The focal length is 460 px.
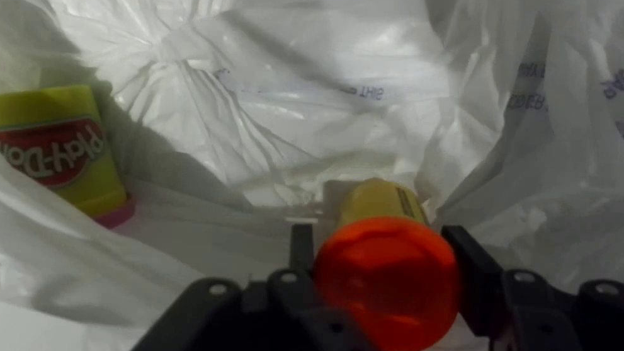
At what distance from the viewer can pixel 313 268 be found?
13.5cm

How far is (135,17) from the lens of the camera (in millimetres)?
180

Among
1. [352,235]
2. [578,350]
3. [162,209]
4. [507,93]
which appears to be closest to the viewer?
[578,350]

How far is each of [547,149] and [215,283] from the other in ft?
0.465

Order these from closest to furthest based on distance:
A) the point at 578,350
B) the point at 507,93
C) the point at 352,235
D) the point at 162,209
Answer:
1. the point at 578,350
2. the point at 352,235
3. the point at 507,93
4. the point at 162,209

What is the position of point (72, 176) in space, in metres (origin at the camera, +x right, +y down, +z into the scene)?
(-0.087, 0.000, 0.165)

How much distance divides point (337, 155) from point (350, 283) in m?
0.065

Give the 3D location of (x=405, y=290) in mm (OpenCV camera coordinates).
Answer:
(30, 37, 147)

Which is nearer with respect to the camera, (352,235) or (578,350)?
(578,350)

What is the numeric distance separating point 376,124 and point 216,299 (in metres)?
0.107

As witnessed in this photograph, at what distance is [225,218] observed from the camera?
209mm

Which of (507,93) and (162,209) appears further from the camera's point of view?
(162,209)

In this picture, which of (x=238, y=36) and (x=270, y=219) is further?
(x=270, y=219)

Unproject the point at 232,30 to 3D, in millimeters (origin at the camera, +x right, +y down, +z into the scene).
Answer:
(-31, -56, 179)

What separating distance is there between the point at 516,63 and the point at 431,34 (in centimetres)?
3.2

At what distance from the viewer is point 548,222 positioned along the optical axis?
192 mm

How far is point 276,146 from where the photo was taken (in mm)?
196

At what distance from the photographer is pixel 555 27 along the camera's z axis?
164mm

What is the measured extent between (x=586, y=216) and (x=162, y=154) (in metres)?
0.178

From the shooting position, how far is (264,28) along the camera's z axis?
7.04 inches

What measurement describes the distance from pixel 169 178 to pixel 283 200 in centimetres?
5.3

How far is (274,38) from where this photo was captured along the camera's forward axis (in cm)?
18.0

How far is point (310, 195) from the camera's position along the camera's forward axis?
0.203 m
